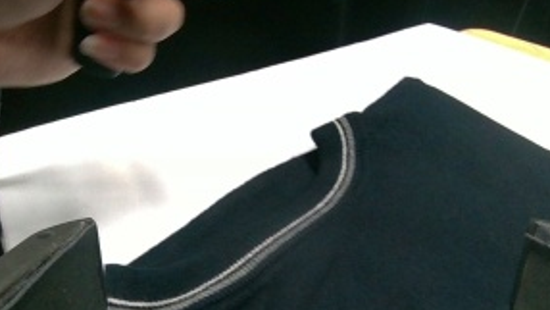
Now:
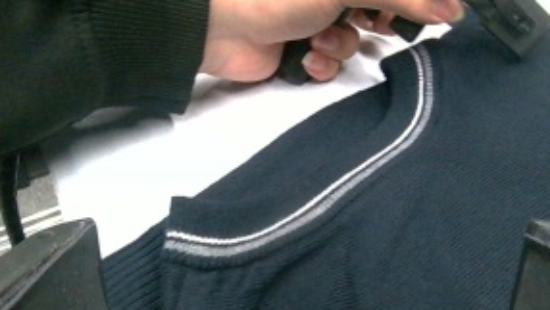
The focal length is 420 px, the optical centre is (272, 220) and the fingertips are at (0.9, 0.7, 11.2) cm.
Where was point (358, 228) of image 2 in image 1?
[277, 287]
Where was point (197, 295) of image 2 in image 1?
out of view
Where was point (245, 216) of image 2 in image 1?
[172, 280]
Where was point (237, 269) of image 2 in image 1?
out of view
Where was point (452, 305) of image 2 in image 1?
out of view
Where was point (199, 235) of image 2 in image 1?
[127, 300]
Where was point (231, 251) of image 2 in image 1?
out of view
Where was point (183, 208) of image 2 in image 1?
[115, 276]
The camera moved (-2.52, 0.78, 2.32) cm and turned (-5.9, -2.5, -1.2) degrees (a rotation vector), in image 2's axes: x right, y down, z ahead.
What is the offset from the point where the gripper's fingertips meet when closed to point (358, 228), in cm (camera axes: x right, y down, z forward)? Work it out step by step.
Same point in image 1: (277, 287)
Lens distortion: small
Corrected for the turn = (277, 287) rotated by (5.9, 2.5, 1.2) degrees = (294, 244)
Parallax in x = 294 − 358 = -64 px
Pixels from centre = 294 − 272 = 22 px
Depth = (focal length × move right − pixels from centre × move ahead) / parallax = (420 × (-2.52) − 22 × 2.32) / (-64) = (-1058.4 − 51.04) / (-64) = -1109.44 / (-64) = 17.3 cm
Right of the camera = (x − centre x) × depth / focal length = (358 − 272) × 17.3 / 420 = 3.5 cm
Down from the camera = (y − centre y) × depth / focal length = (228 − 220) × 17.3 / 420 = 0.3 cm
From the fingertips = (right, down, depth) − fingertips = (3.5, 0.3, 17.3) − (0.9, 0.7, 11.2) = (2.6, -0.4, 6.1) cm
Between the fingers? no
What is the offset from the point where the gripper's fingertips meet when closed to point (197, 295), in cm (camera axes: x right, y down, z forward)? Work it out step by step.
Same point in image 1: out of view, so can't triangulate
Depth ≈ 14.1 cm
Right of the camera = (x − centre x) × depth / focal length = (197 − 272) × 14.1 / 420 = -2.5 cm
Down from the camera = (y − centre y) × depth / focal length = (295 − 220) × 14.1 / 420 = 2.5 cm
From the fingertips = (right, down, depth) − fingertips = (-2.5, 2.5, 14.1) − (0.9, 0.7, 11.2) = (-3.4, 1.8, 2.9) cm
Between the fingers? no
